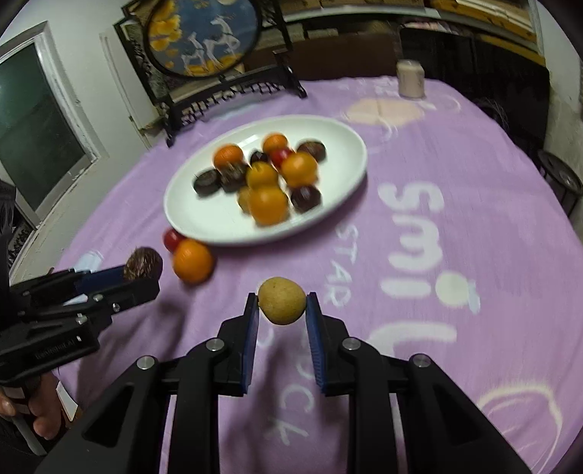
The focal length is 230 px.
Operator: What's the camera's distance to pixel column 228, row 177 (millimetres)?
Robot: The depth is 269 millimetres.
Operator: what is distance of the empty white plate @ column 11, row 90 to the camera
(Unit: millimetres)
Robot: This image doesn't seem to have an empty white plate in it.
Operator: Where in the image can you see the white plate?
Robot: column 339, row 173
